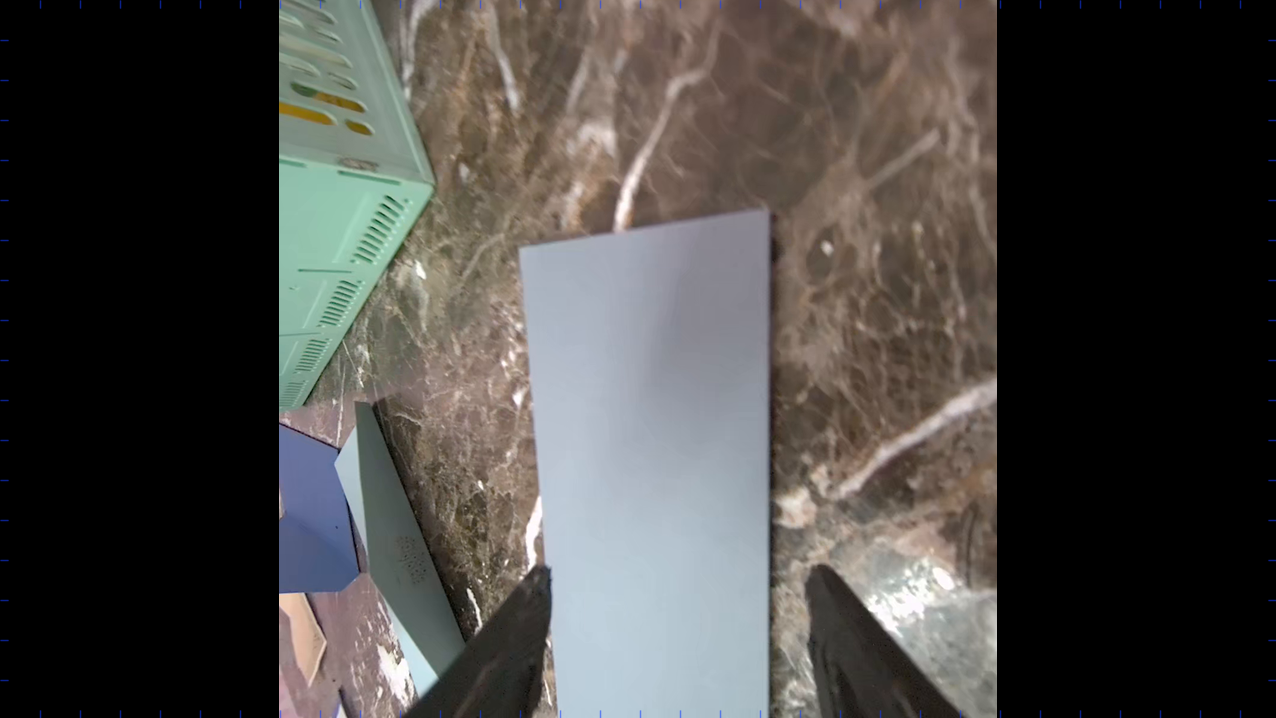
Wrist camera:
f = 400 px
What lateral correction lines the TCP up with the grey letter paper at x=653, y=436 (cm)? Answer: My estimate is 1.0 centimetres to the left.
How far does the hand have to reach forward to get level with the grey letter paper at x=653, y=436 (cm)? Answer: Still 6.1 centimetres.
